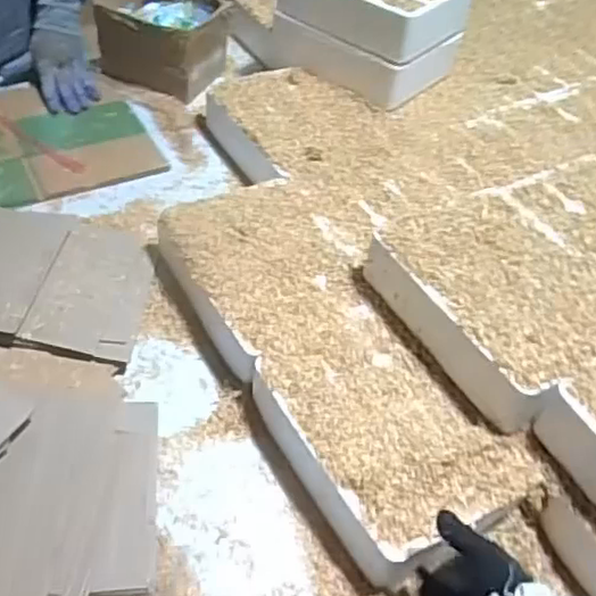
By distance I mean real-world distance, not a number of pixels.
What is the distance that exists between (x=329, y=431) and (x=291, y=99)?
1.906 feet

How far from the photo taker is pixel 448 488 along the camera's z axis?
2.065 feet

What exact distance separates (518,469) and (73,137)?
0.77 m

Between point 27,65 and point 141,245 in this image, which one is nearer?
point 141,245

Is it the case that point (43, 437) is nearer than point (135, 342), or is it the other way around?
point (43, 437)

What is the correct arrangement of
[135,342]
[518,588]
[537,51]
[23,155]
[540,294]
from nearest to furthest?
[518,588]
[540,294]
[135,342]
[23,155]
[537,51]

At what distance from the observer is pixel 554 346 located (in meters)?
0.66

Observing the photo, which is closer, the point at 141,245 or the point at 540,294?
the point at 540,294

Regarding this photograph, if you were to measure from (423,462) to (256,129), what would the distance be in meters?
0.54

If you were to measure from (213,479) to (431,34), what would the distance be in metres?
0.70

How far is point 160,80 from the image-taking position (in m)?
1.14

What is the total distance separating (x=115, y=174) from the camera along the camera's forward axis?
99.2 centimetres

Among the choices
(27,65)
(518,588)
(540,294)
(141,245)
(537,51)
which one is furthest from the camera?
(537,51)

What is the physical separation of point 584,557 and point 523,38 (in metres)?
0.98

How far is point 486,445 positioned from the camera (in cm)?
65.5

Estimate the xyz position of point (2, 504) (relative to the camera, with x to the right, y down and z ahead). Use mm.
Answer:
(-250, 175, 590)

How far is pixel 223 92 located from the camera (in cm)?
104.6

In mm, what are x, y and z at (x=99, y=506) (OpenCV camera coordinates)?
(-171, 180, 604)

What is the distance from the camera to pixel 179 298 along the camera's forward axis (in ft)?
2.75

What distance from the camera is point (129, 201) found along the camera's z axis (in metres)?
0.96

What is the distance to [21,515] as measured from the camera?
587 mm

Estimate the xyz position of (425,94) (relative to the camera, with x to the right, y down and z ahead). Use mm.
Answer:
(203, -322, 1111)

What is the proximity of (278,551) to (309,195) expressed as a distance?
0.44 metres
